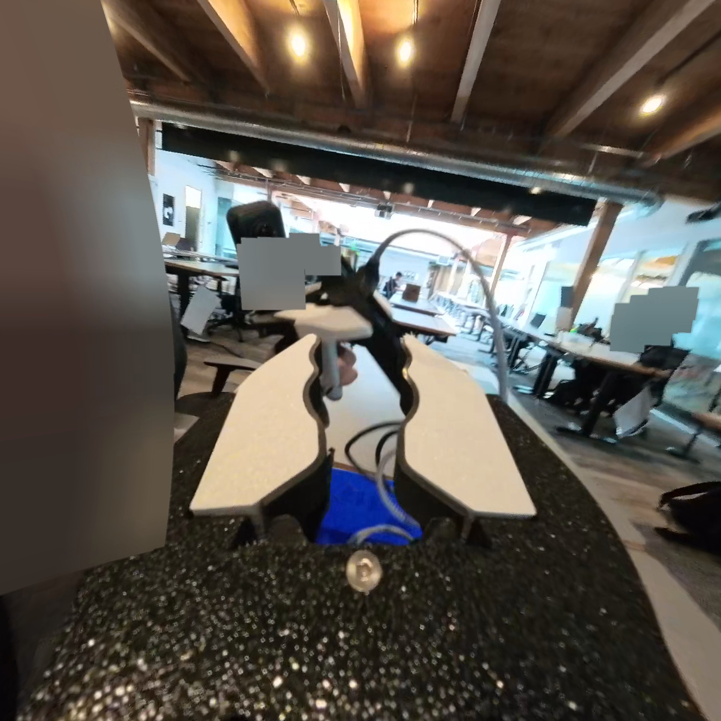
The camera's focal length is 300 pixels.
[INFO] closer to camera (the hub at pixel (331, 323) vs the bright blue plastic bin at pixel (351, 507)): hub
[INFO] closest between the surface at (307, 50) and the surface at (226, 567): surface at (226, 567)
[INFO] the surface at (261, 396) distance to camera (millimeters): 92
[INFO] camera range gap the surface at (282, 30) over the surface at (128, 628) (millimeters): 3268
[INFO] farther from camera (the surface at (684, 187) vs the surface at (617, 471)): surface at (684, 187)
